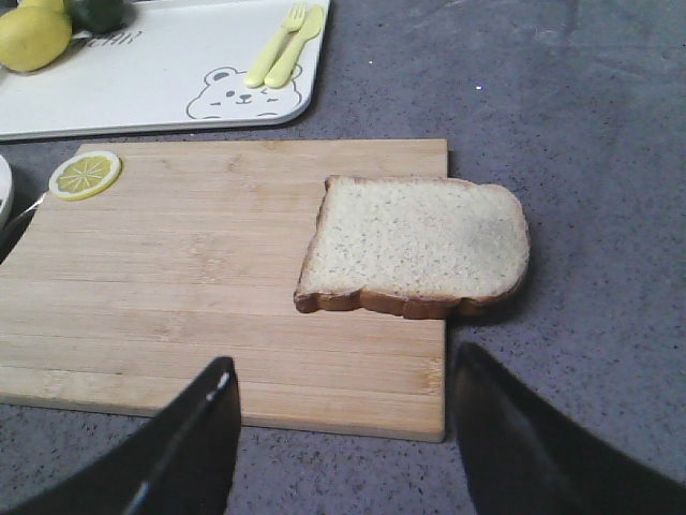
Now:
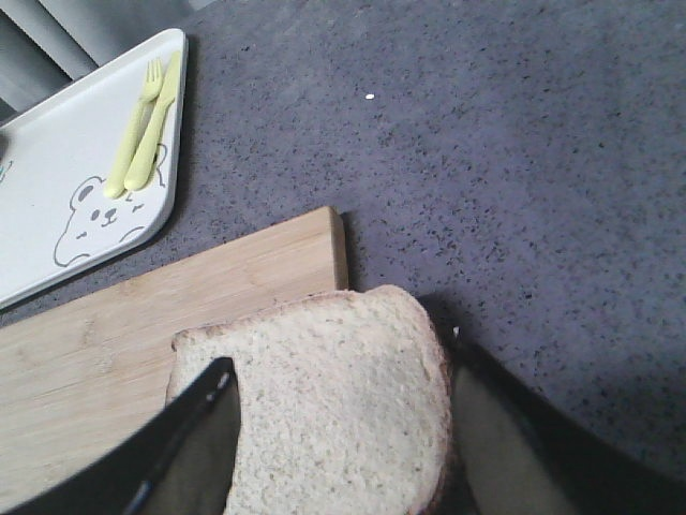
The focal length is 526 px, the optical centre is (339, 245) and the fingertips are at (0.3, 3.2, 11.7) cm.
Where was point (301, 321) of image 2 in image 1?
[430, 190]
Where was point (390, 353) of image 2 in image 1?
[492, 219]
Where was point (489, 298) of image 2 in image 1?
[545, 222]
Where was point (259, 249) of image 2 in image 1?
[387, 150]
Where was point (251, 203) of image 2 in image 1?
[372, 125]
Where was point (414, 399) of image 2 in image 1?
[505, 243]
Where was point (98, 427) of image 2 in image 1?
[242, 221]
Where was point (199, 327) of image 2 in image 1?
[349, 176]
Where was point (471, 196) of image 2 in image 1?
[543, 166]
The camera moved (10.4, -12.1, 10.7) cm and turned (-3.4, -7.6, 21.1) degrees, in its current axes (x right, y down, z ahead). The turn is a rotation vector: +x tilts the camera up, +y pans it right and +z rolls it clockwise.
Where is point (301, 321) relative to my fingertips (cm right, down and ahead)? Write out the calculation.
Same point in image 1: (430, 190)
Lens distortion: small
Without the rotation = (430, 190) rotated by (3.4, 7.6, -21.1) degrees = (470, 113)
Parallax in y = 113 − 321 = -208 px
Pixels from centre = 113 − 245 = -132 px
Depth = (focal length × move down − pixels from centre × move ahead) / parallax = (526 × (-12.1) − (-132) × 10.7) / (-208) = (-6364.6 − (-1412.4)) / (-208) = -4952.2 / (-208) = 23.8 cm
Right of the camera = (x − centre x) × depth / focal length = (301 − 339) × 23.8 / 526 = -1.7 cm
Down from the camera = (y − centre y) × depth / focal length = (321 − 245) × 23.8 / 526 = 3.4 cm
From the fingertips = (right, down, depth) − fingertips = (-1.7, 3.4, 23.8) − (0.3, 3.2, 11.7) = (-2.0, 0.2, 12.1) cm
Is that point where the fingertips would close? no
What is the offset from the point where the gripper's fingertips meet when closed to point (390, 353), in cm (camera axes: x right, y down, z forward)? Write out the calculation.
Same point in image 1: (492, 219)
Lens distortion: small
Without the rotation = (492, 219) rotated by (3.4, 7.6, -21.1) degrees = (544, 117)
Parallax in y = 117 − 353 = -236 px
Pixels from centre = 117 − 245 = -128 px
Depth = (focal length × move down − pixels from centre × move ahead) / parallax = (526 × (-12.1) − (-128) × 10.7) / (-236) = (-6364.6 − (-1369.6)) / (-236) = -4995 / (-236) = 21.2 cm
Right of the camera = (x − centre x) × depth / focal length = (390 − 339) × 21.2 / 526 = 2.1 cm
Down from the camera = (y − centre y) × depth / focal length = (353 − 245) × 21.2 / 526 = 4.4 cm
From the fingertips = (right, down, depth) − fingertips = (2.1, 4.4, 21.2) − (0.3, 3.2, 11.7) = (1.8, 1.2, 9.5) cm
Is that point where the fingertips would close? no
